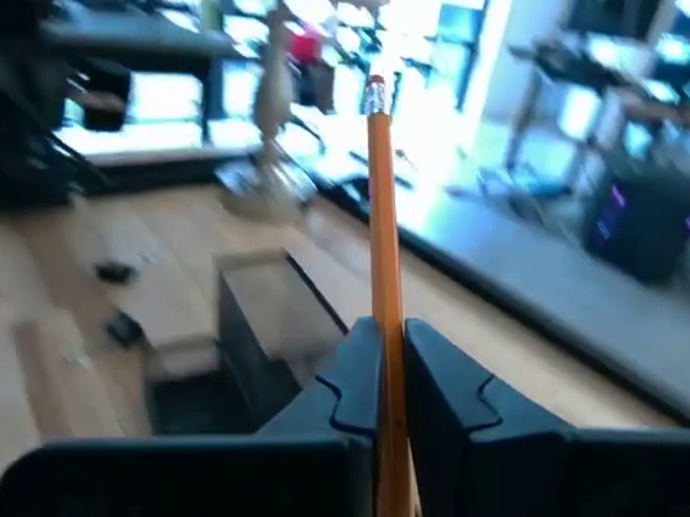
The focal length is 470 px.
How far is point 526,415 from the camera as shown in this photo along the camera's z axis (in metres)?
0.06

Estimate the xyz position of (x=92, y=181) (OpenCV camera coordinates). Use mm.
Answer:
(-316, -96, 582)

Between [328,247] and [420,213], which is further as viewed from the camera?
[420,213]

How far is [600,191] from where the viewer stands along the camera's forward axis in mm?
2768

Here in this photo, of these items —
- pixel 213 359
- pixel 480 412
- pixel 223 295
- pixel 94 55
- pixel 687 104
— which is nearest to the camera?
pixel 480 412

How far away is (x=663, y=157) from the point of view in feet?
9.16

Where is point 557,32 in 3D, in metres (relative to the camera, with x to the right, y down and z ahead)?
(1.376, -1.470, 3.001)

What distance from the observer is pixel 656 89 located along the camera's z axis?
9.031ft

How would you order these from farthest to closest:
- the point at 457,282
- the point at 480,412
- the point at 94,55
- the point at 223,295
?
the point at 94,55, the point at 457,282, the point at 223,295, the point at 480,412

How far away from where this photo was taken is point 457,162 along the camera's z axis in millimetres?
4026

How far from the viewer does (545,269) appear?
8.514ft

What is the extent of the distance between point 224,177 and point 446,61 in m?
4.23

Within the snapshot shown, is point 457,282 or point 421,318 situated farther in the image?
point 457,282

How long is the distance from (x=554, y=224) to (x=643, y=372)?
291.6cm

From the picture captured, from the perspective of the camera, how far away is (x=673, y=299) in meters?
2.52

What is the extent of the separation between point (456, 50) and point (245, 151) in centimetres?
407.7

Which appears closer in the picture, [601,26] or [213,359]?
[213,359]

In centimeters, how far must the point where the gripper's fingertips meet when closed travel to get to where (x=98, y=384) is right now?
30.2

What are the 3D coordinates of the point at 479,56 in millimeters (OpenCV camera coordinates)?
(1207, -1812, 4166)

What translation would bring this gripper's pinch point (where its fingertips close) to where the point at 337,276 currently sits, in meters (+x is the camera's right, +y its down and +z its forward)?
(-0.020, 0.001, 0.404)

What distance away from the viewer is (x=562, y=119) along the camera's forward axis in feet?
10.96

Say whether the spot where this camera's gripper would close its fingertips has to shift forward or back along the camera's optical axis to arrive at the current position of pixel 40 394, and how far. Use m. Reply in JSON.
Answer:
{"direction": "forward", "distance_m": 0.210}

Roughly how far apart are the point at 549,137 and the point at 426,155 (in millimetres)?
1032

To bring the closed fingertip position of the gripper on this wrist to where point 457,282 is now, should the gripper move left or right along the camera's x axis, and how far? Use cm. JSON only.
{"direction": "right", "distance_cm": 11.9}

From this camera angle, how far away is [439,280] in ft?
1.76

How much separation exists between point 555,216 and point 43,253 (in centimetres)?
323.1

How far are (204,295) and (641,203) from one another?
2848 mm
